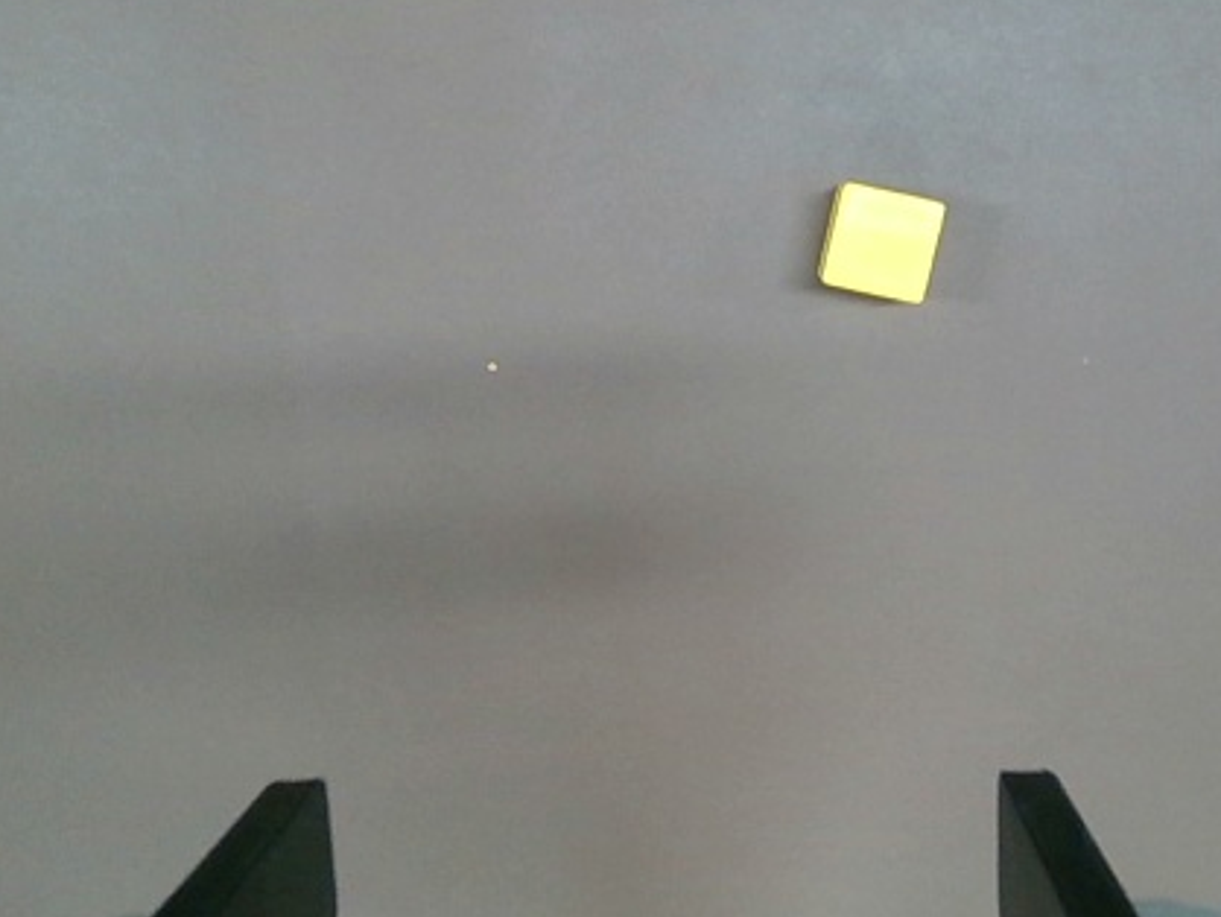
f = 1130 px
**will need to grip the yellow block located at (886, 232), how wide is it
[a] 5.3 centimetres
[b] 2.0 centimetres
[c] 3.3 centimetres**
a

